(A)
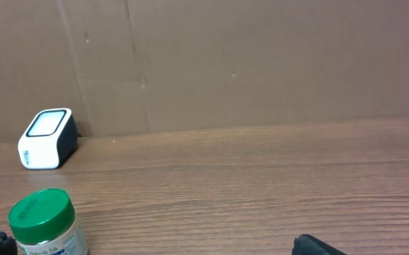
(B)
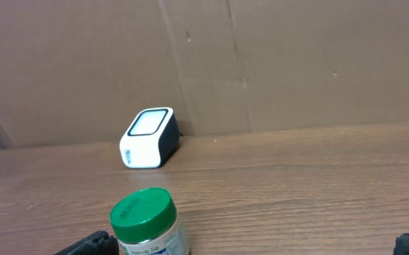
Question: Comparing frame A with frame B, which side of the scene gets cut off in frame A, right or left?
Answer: left

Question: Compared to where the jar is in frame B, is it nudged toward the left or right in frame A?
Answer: left

